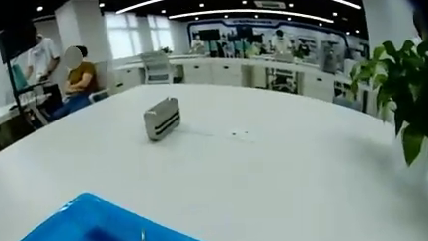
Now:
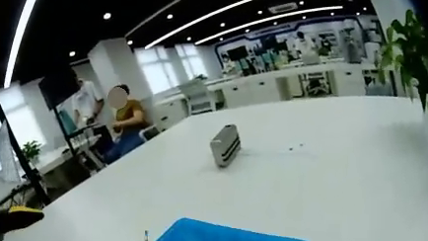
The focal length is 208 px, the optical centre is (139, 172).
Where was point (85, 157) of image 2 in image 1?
[32, 115]
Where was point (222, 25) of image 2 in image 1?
[201, 5]
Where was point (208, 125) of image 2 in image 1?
[155, 97]
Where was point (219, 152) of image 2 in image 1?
[152, 125]
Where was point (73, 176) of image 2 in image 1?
[19, 133]
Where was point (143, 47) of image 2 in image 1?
[114, 12]
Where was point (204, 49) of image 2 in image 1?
[177, 25]
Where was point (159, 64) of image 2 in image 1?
[126, 31]
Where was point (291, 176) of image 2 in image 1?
[226, 163]
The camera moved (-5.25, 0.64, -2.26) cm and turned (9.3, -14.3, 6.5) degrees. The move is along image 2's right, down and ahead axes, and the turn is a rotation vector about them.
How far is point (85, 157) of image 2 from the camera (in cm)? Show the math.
Match in image 1: (32, 115)
Lens distortion: too large to triangulate
Estimated depth ≈ 248.6 cm
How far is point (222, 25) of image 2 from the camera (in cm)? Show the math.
Match in image 1: (201, 5)
Lens distortion: too large to triangulate
Estimated depth ≈ 442.5 cm
